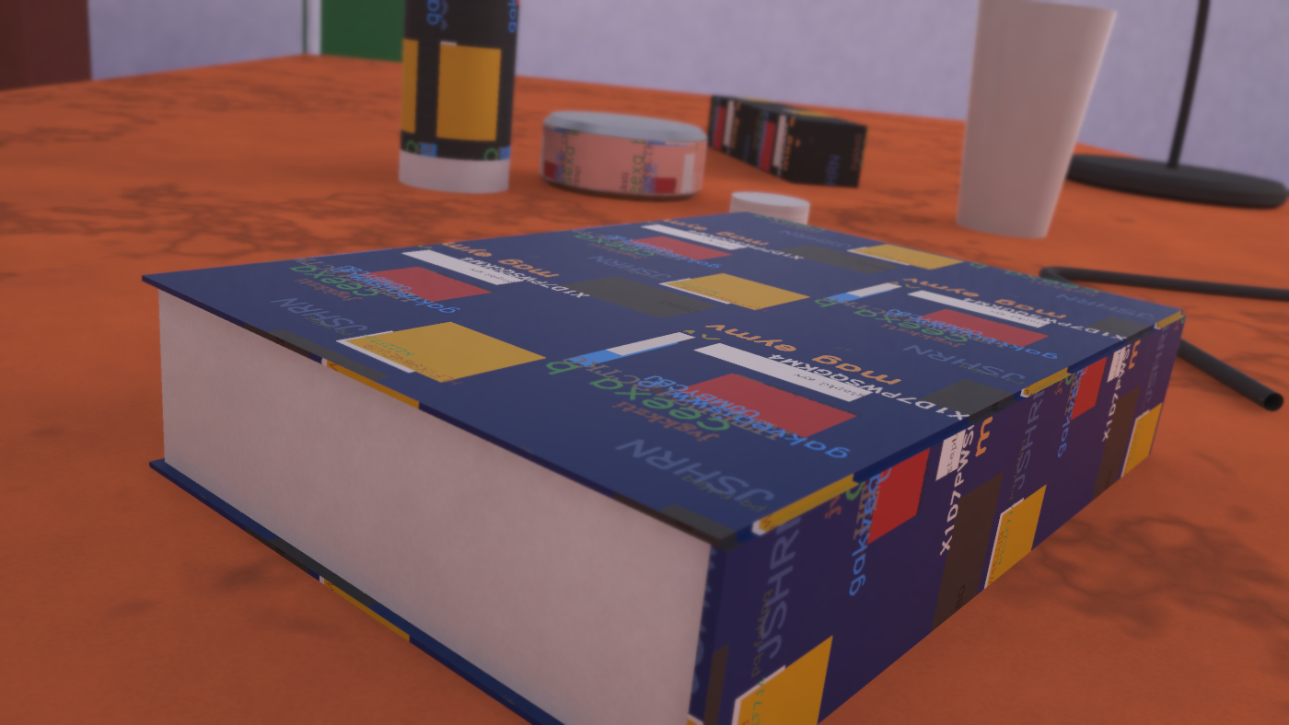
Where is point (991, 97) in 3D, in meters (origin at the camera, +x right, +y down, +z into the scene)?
(0.171, -0.131, 0.524)

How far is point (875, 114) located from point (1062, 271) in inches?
43.15

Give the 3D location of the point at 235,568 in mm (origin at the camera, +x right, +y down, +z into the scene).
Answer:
(-60, 30, 156)

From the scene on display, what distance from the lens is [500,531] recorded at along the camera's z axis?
129 mm

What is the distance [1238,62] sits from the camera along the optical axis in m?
4.293

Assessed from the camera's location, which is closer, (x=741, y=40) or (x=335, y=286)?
(x=335, y=286)

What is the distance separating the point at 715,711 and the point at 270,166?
45.8 centimetres

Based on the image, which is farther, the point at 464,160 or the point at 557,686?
the point at 464,160

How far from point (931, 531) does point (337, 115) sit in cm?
69.2

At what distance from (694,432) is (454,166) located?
0.383 metres

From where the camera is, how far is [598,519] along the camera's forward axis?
0.387 ft

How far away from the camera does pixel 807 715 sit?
0.429 ft

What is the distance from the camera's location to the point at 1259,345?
1.189ft

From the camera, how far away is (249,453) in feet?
0.543

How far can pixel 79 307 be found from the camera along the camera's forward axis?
26.8cm

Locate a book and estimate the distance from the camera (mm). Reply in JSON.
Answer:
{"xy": [656, 448], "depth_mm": 125}

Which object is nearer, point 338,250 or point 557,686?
point 557,686

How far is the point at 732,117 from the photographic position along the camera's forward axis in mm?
758

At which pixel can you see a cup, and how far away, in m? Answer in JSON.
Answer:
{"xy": [1026, 110], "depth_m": 0.515}
